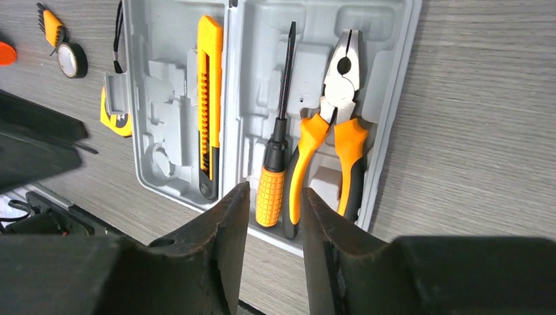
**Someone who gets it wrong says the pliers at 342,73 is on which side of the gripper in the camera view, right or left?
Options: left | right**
left

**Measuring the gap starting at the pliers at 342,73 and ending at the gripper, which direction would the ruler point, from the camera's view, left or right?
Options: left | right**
left

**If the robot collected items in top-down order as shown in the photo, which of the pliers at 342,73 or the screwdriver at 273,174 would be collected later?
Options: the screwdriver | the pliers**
the screwdriver

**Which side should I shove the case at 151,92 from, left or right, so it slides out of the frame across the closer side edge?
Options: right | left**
right

